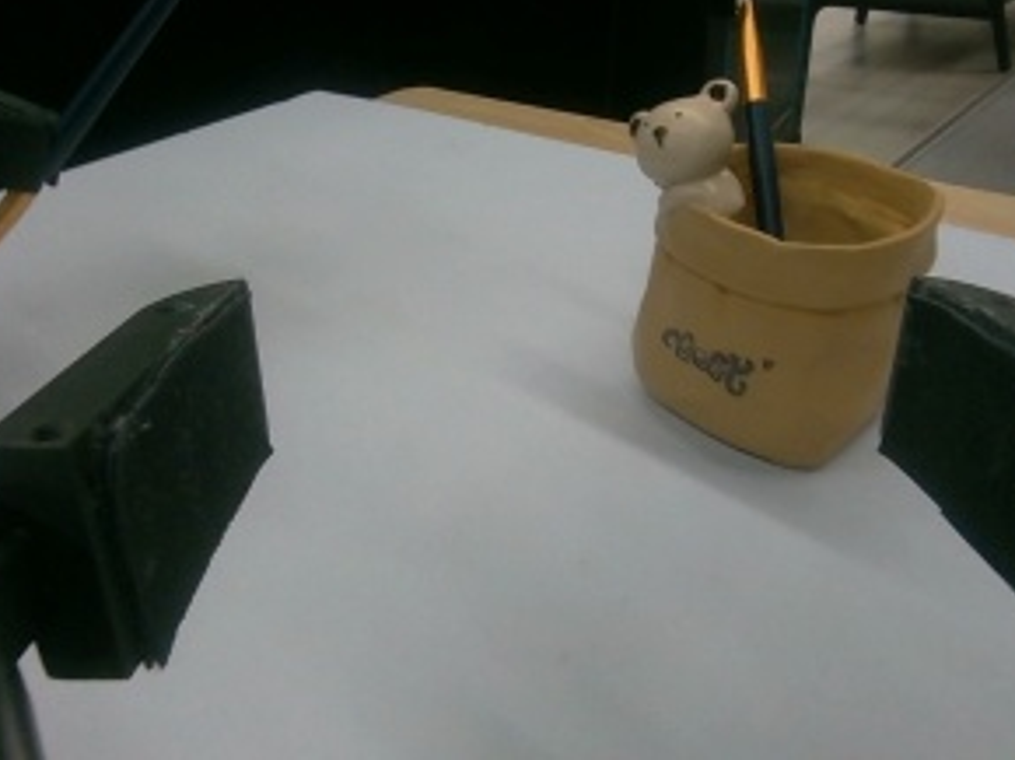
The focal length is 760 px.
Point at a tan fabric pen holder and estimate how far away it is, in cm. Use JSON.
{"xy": [771, 313], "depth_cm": 20.7}
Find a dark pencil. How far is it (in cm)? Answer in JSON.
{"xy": [771, 180], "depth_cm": 23.9}
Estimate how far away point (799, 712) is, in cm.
17.0
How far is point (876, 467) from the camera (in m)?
0.231
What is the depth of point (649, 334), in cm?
24.9
